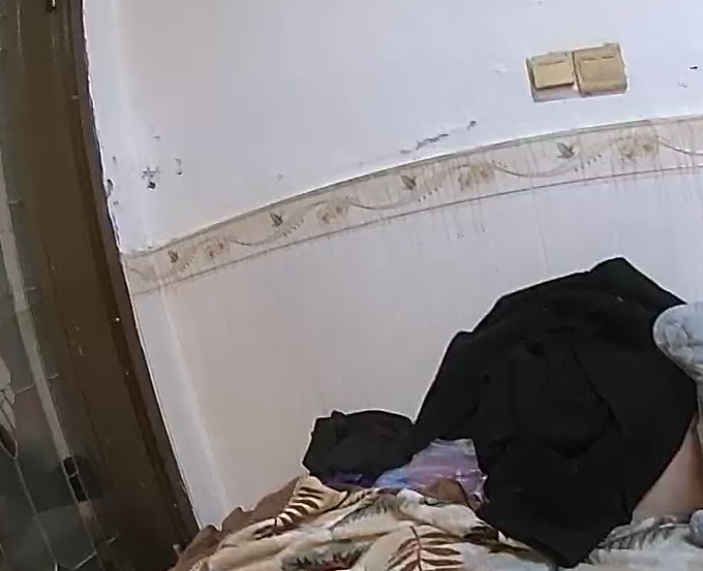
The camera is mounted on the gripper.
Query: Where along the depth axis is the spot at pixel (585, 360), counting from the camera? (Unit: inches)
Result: The distance from the camera to the spot at pixel (585, 360) is 36.1 inches.
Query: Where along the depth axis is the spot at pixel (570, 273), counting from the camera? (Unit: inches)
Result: The distance from the camera to the spot at pixel (570, 273) is 43.7 inches.
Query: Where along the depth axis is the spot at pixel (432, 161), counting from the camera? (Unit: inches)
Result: The distance from the camera to the spot at pixel (432, 161) is 47.3 inches.
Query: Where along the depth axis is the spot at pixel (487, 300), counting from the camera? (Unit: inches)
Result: The distance from the camera to the spot at pixel (487, 300) is 46.5 inches.
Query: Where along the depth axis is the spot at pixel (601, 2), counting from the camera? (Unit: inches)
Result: The distance from the camera to the spot at pixel (601, 2) is 41.0 inches.
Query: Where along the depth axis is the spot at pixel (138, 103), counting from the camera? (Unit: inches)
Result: The distance from the camera to the spot at pixel (138, 103) is 58.2 inches.
